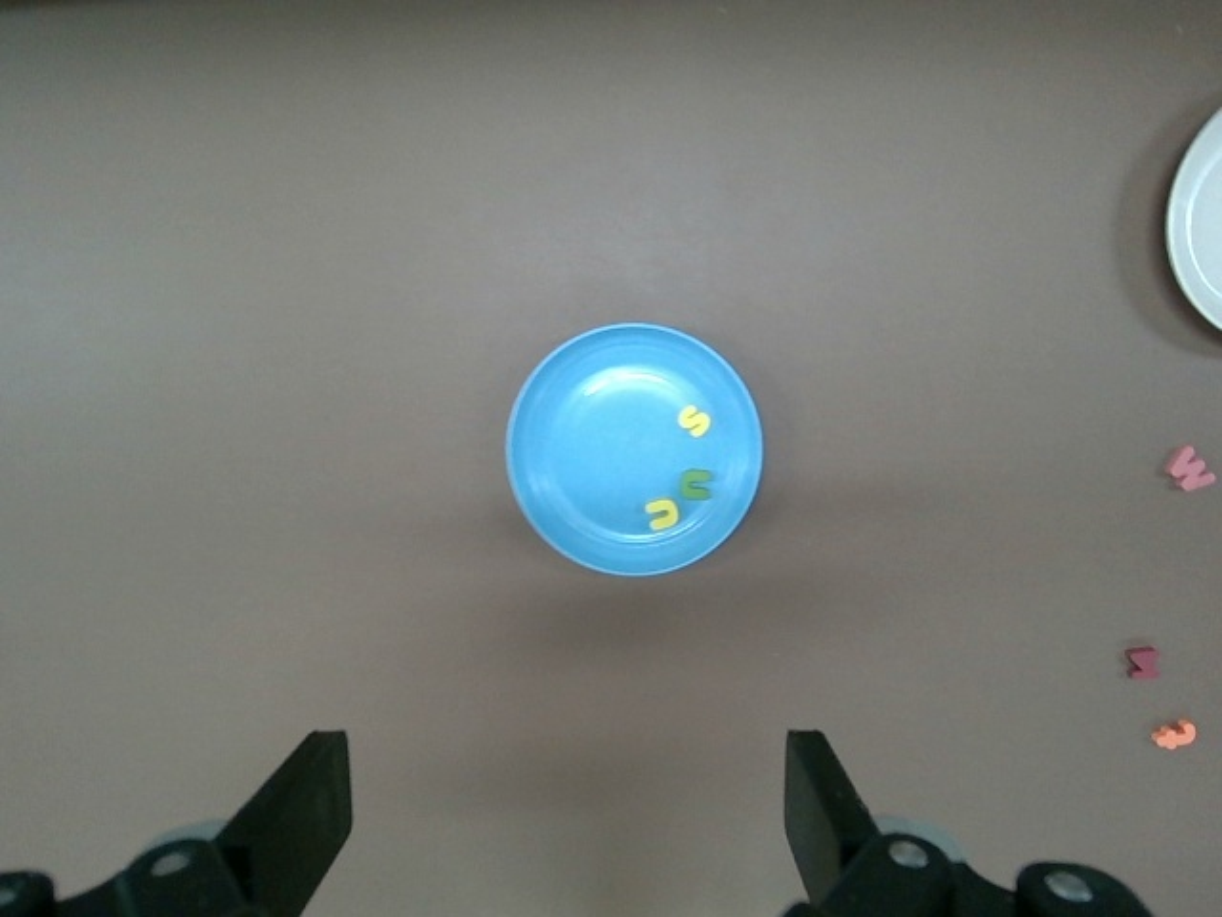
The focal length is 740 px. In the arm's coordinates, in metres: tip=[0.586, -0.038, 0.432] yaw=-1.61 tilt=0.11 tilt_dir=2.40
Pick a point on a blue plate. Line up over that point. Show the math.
Blue plate: at (634, 440)
Where the gripper would land: (644, 449)
Error right in the image ≈ -0.007 m
Error up in the image ≈ 0.007 m
Image right, in the arm's axes = (cos(yaw), sin(yaw)) = (cos(-1.61), sin(-1.61)) = (-0.039, -0.999)
Image up, in the arm's axes = (-sin(yaw), cos(yaw)) = (0.999, -0.039)
Move = error right × image right + error up × image up = -0.007 × (-0.039, -0.999) + 0.007 × (0.999, -0.039) = (0.007, 0.007) m
Target = tip + move = (0.586, -0.038) + (0.007, 0.007) = (0.593, -0.031) m
Length of the move = √(0.007² + 0.007²) = 0.010 m
Lined up before the move (within 0.02 m)? 0.010 < 0.02, so yes
